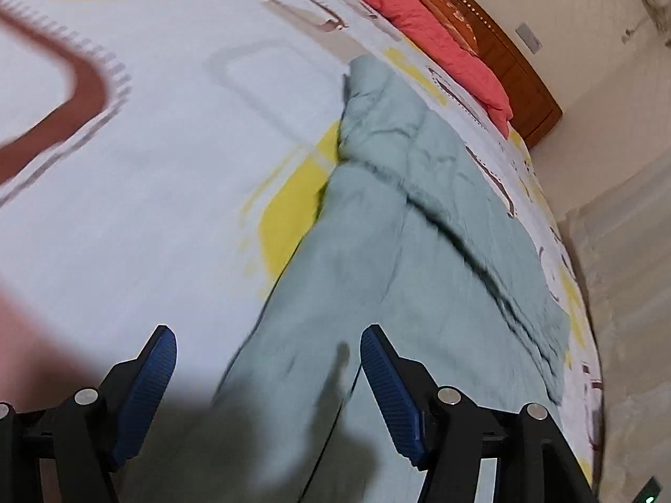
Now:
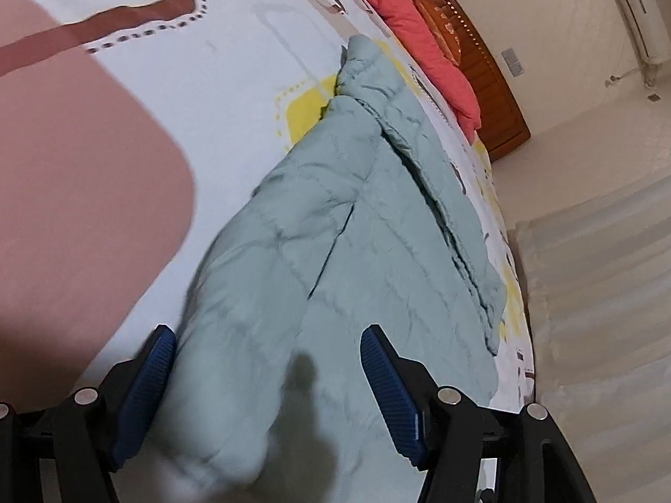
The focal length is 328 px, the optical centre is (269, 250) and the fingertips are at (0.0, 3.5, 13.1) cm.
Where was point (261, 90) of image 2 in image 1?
[216, 203]
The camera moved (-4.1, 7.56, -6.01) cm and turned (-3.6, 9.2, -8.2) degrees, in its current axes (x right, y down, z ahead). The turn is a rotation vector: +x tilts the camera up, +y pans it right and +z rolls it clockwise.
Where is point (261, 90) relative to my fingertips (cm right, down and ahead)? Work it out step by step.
Same point in image 1: (216, 203)
Lens distortion: large, but it has little effect on this depth
Without the rotation = (216, 203) rotated by (3.6, -9.2, 8.2) degrees = (168, 168)
Shift in x = 168 - 261 = -93 px
Pixels from centre = 168 - 269 = -101 px
Depth = (focal length * move right - pixels from centre * move ahead) / shift = (328 * (-4.1) - (-101) * (-6.01)) / (-93) = (-1344.8 - 607.01) / (-93) = -1951.81 / (-93) = 21.0 cm
Right of the camera ≈ -0.6 cm
Down from the camera ≈ -11.2 cm
Offset = (right, down, depth) - fingertips = (-0.6, -11.2, 21.0) - (0.0, 3.5, 13.1) = (-0.6, -14.7, 7.9) cm
Between the fingers? no
